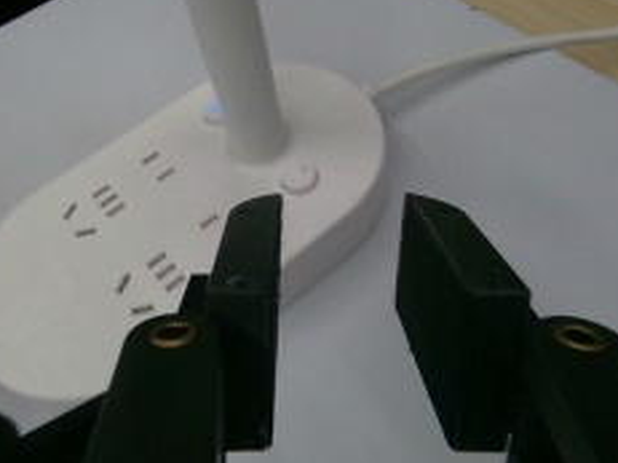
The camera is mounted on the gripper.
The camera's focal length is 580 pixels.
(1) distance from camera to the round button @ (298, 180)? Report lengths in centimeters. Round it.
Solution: Looks like 22 centimeters.
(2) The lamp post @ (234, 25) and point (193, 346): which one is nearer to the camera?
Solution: Going with point (193, 346).
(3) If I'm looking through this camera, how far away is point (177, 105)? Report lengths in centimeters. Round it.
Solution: Maybe 25 centimeters.
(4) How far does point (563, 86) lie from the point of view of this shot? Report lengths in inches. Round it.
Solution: It's roughly 11 inches from the lens.
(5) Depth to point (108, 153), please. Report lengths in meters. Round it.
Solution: About 0.24 meters.
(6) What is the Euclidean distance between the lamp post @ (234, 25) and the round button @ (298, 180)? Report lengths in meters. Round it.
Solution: Close to 0.07 meters.
